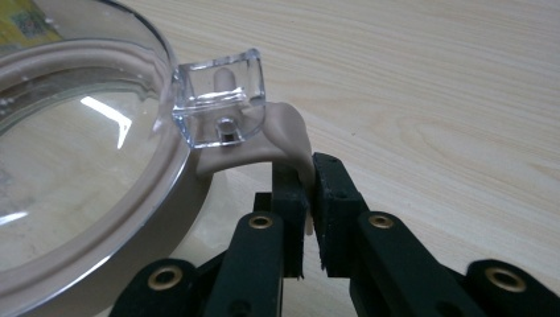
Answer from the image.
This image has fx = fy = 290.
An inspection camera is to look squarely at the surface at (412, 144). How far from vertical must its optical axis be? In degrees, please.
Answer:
0
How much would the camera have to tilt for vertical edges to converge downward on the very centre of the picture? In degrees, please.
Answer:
35
